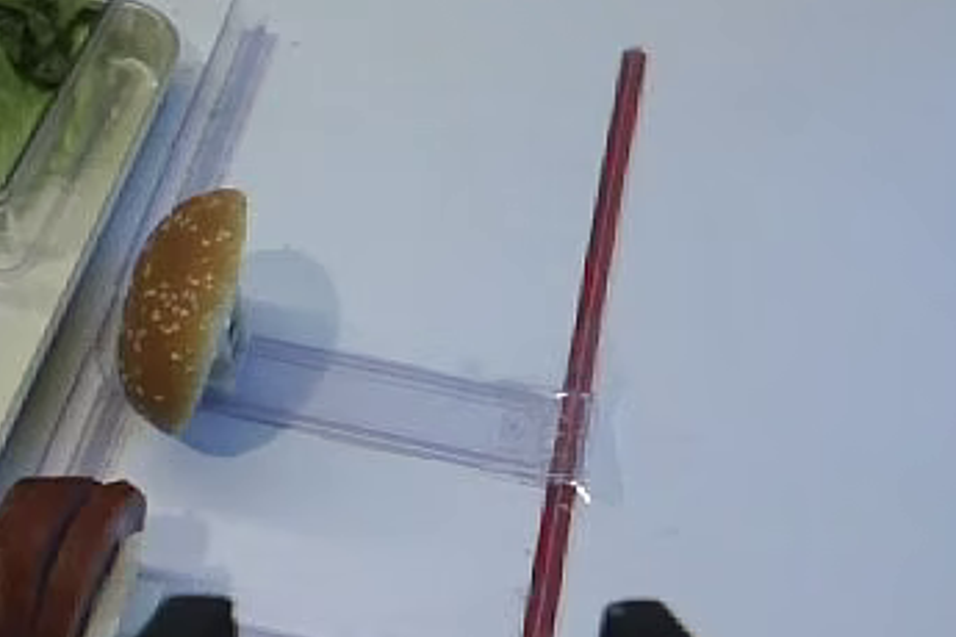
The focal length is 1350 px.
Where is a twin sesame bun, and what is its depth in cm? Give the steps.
Location: (187, 264)
Edge pixels: (142, 414), (217, 188)
Size in the image = √((217 − 142)² + (414 − 188)²) = 238 px
Physical size ≈ 7.9 cm
Depth = focal length × physical size ÷ size in the image = 1350 × 7.9 ÷ 238 = 44.8 cm
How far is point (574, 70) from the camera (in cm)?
61.1
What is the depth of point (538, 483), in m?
0.49
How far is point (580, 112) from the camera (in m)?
0.60
